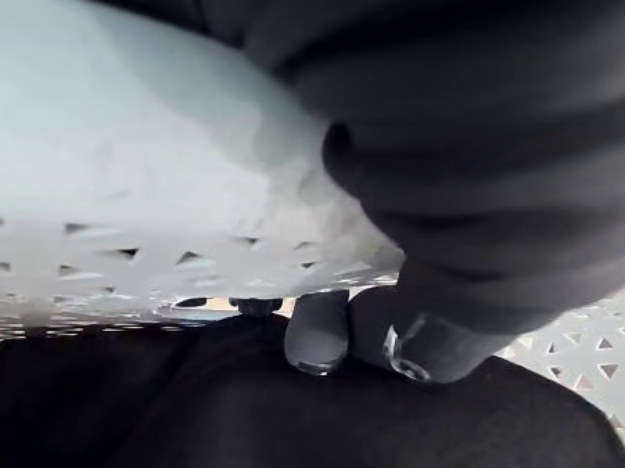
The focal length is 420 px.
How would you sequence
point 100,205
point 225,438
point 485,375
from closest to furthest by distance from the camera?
point 100,205 → point 225,438 → point 485,375

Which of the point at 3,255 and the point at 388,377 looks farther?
the point at 388,377

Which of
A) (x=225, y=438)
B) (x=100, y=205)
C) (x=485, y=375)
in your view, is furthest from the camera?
(x=485, y=375)

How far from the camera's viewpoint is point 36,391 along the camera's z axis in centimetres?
16.2

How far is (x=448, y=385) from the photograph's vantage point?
13.3cm

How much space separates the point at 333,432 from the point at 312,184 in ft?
0.26

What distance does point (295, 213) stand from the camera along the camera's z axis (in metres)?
0.08

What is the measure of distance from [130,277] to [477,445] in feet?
0.36

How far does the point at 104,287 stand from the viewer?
100 millimetres

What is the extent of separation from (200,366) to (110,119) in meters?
0.11

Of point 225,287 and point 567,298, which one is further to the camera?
point 225,287

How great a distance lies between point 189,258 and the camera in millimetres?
87

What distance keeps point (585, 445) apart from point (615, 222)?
104 mm

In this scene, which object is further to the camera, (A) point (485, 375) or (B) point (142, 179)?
(A) point (485, 375)

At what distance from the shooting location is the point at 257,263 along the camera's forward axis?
99mm

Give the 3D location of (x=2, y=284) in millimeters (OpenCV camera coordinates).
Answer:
(-72, 11, 89)

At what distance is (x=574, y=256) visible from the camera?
7.0 cm

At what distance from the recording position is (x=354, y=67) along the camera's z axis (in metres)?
0.06

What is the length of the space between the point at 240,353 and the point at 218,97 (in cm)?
10.3

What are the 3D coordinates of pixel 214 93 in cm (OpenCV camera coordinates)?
(-1.5, -2.1, 6.4)

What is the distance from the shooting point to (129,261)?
82 mm

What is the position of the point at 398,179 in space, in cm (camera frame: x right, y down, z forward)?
(1.3, -0.8, 6.8)
